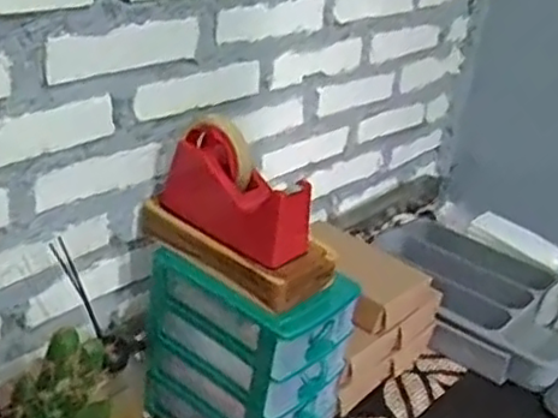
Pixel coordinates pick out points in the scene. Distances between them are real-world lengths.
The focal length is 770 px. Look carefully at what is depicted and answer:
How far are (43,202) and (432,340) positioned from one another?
57.8 centimetres

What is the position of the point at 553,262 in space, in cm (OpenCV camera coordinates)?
(40.3, 7.8, 115.4)

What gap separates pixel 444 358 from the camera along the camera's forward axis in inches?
40.94

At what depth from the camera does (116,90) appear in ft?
2.431

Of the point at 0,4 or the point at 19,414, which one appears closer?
the point at 0,4

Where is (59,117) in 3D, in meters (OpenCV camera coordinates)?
(-0.201, -0.084, 0.696)

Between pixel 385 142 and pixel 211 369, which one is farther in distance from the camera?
pixel 385 142

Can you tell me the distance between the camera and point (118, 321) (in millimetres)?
875

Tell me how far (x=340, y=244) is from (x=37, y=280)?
41.8 cm

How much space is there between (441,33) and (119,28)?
0.626m

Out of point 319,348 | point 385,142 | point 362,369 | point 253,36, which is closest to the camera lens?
point 319,348

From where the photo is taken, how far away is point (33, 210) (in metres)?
0.712

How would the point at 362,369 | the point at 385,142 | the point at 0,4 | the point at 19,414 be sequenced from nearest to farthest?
the point at 0,4
the point at 19,414
the point at 362,369
the point at 385,142

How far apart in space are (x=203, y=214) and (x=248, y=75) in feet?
0.638

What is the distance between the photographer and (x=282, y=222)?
0.728 m

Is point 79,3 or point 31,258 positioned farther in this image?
point 31,258

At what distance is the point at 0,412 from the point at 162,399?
8.26 inches

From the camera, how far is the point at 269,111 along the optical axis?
0.929 meters

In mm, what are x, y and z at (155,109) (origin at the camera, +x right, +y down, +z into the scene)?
(-127, -102, 784)

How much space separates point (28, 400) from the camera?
70.4 centimetres

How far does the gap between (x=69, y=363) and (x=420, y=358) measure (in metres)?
0.519

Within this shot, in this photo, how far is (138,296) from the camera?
0.877 m

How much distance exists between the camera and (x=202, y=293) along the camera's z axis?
774 millimetres
